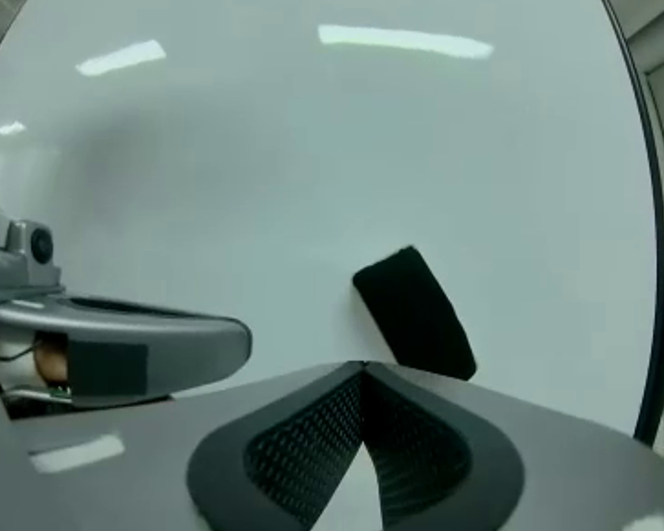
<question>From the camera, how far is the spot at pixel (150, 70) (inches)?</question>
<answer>9.3in</answer>
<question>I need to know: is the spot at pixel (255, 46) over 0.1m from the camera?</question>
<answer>Yes</answer>
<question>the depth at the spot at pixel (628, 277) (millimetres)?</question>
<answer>209mm</answer>
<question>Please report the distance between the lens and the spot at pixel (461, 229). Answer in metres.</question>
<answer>0.220m</answer>
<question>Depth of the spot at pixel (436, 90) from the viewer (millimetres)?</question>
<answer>217mm</answer>
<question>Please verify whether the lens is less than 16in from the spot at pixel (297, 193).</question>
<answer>Yes</answer>
